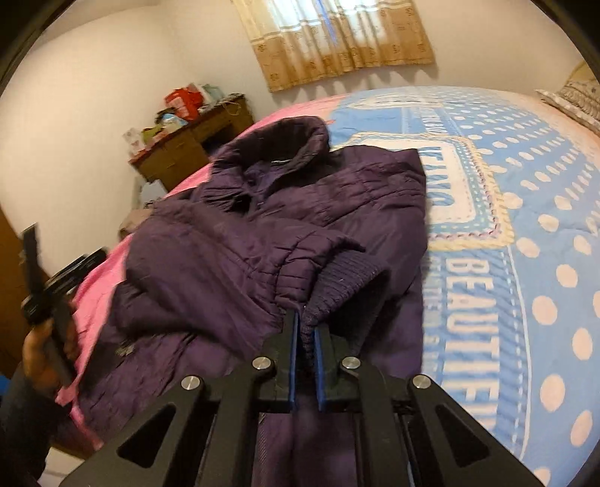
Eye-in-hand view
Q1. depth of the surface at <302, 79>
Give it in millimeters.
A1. 1567

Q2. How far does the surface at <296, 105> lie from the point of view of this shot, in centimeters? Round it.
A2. 105

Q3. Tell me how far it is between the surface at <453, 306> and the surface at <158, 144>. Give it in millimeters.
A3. 1817

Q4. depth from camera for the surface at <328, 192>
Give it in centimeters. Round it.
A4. 24

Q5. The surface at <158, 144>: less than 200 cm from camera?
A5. yes

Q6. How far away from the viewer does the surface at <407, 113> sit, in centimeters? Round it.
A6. 48

